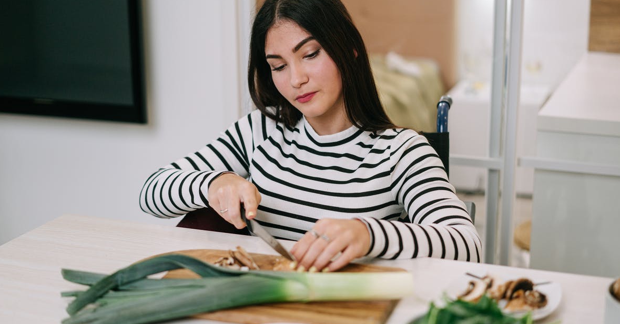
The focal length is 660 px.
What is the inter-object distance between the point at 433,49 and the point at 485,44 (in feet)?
1.66

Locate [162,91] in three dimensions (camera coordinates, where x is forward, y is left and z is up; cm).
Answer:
(245, 55, 26)

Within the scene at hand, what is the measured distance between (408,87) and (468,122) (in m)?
0.39

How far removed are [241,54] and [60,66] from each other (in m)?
0.74

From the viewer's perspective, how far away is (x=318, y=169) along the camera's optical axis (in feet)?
4.88

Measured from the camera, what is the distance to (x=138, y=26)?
2354mm

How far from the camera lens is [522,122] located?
2.08 metres

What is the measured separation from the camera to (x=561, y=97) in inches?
78.9

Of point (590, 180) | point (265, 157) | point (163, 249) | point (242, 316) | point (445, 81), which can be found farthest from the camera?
point (445, 81)

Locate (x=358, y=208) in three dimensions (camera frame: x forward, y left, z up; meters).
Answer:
(1.42, -0.11, -0.10)

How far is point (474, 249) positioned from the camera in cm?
122

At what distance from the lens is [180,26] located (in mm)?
2348

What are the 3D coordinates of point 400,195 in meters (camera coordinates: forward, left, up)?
(1.41, -0.19, -0.07)

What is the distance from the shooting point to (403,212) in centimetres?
149

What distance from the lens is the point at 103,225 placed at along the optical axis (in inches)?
50.9

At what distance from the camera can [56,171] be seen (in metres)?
2.67

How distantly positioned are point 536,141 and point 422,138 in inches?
30.1

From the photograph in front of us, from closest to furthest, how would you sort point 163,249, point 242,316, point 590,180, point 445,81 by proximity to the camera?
1. point 242,316
2. point 163,249
3. point 590,180
4. point 445,81

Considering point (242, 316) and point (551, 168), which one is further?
point (551, 168)

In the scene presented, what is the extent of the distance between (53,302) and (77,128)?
173 cm

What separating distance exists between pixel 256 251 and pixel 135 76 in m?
1.44

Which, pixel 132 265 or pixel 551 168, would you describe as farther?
pixel 551 168

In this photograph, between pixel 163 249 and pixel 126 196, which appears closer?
pixel 163 249
